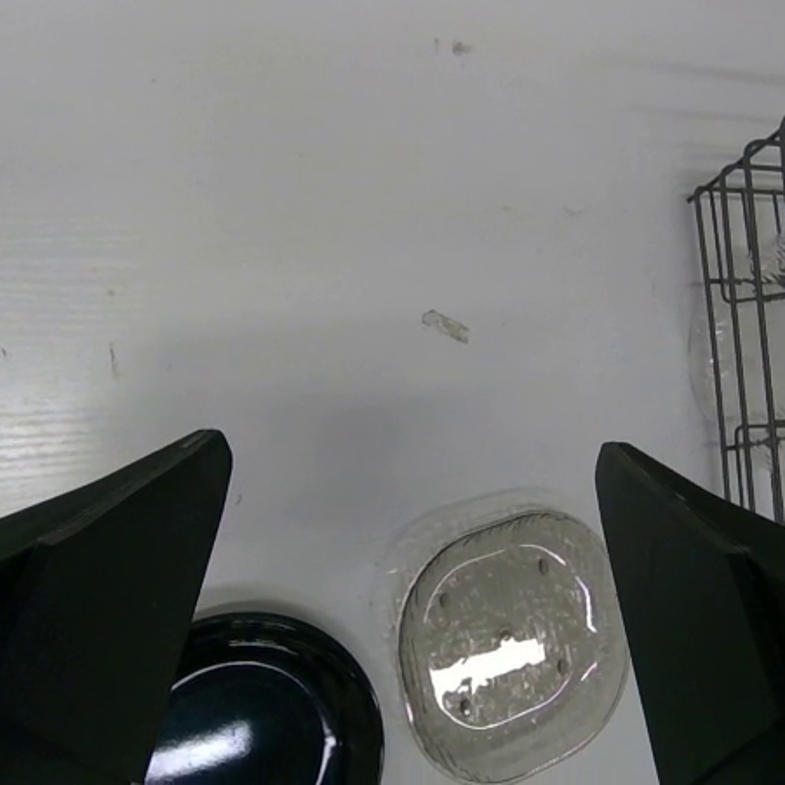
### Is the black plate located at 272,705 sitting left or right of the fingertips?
left

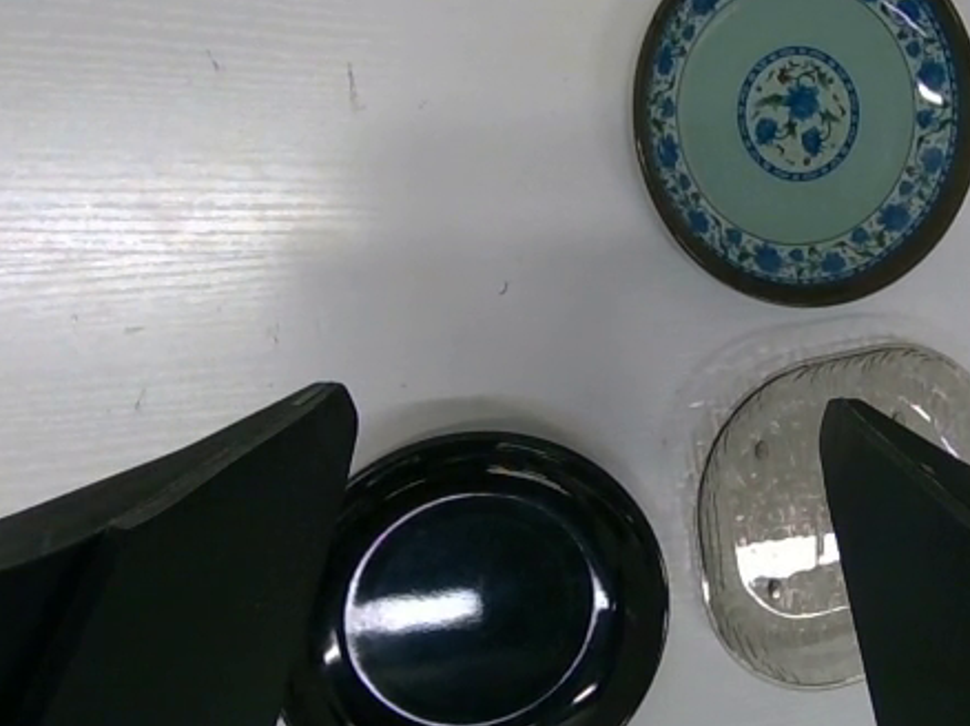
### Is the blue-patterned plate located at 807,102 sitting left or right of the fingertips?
right

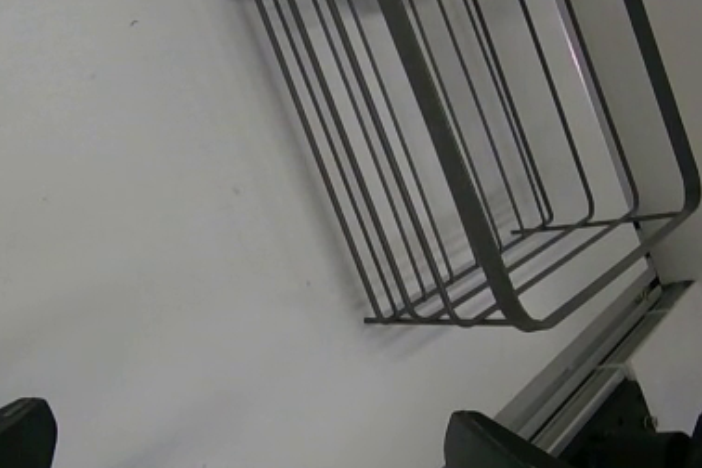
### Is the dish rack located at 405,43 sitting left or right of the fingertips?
right

